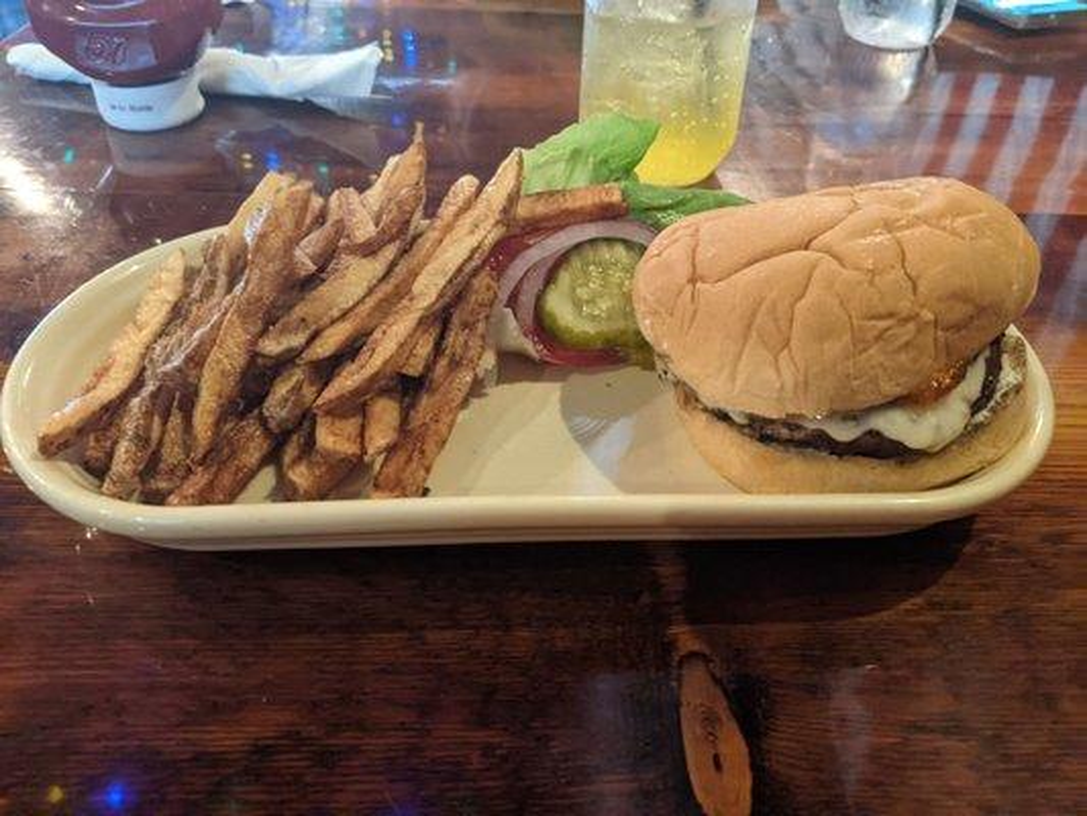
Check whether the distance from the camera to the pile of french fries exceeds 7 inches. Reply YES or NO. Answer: YES
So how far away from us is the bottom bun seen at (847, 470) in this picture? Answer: 15.9 inches
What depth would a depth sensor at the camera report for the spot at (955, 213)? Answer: 15.9 inches
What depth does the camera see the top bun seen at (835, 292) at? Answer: 15.5 inches
